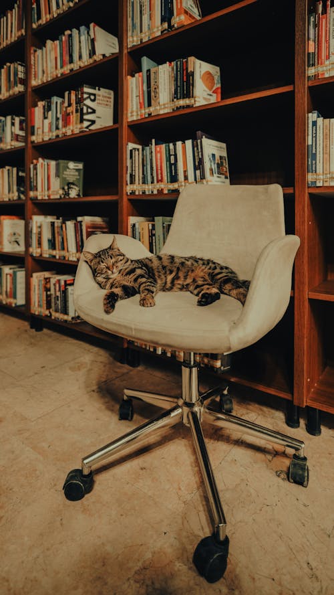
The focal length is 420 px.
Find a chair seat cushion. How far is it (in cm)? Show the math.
Location: (165, 320)
Edge pixels: (77, 309), (230, 328)
Apparent span = √((230 - 77)² + (328 - 309)²) = 154 px
Physical span ≈ 38.3 cm
Depth = focal length · physical span / apparent span = 420 · 38.3 / 154 = 104.5 cm
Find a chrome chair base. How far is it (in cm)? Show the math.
Location: (191, 419)
Edge pixels: (123, 415), (305, 485)
Apparent span = √((305 - 123)² + (485 - 415)²) = 195 px
Physical span ≈ 54.5 cm
Depth = focal length · physical span / apparent span = 420 · 54.5 / 195 = 117.4 cm
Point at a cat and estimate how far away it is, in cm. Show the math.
Location: (161, 278)
Edge pixels: (92, 271), (248, 284)
Apparent span = √((248 - 92)² + (284 - 271)²) = 157 px
Physical span ≈ 50.9 cm
Depth = focal length · physical span / apparent span = 420 · 50.9 / 157 = 136.2 cm
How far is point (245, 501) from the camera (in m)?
1.113
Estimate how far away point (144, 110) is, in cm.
180.1
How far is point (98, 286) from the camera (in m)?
1.363
